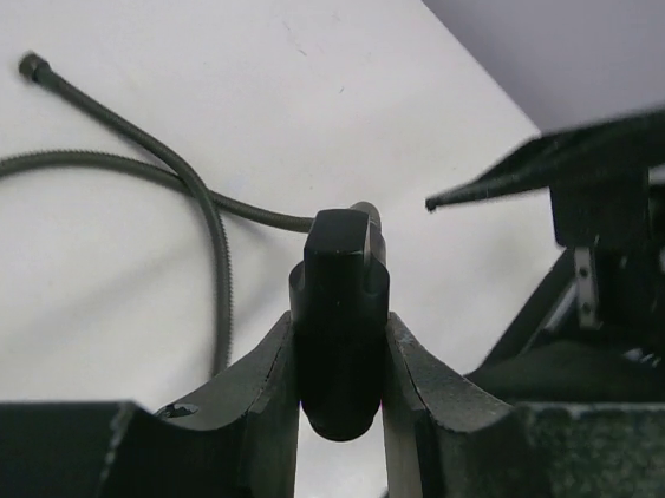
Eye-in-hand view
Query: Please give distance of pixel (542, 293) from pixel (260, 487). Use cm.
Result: It's about 57.0 centimeters.
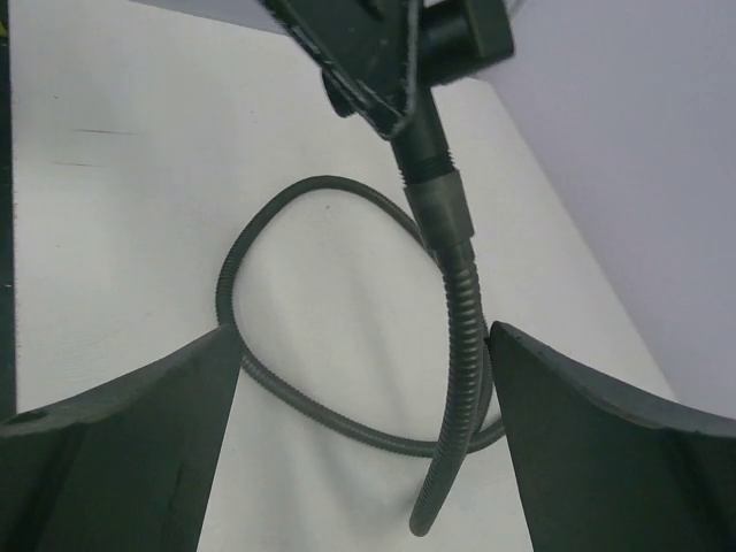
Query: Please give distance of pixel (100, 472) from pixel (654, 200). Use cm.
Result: It's about 70.3 centimeters.
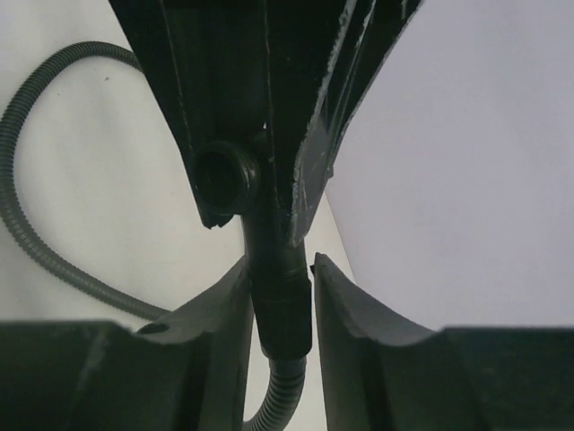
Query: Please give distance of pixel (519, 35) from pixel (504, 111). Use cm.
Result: It's about 11.1 centimeters.
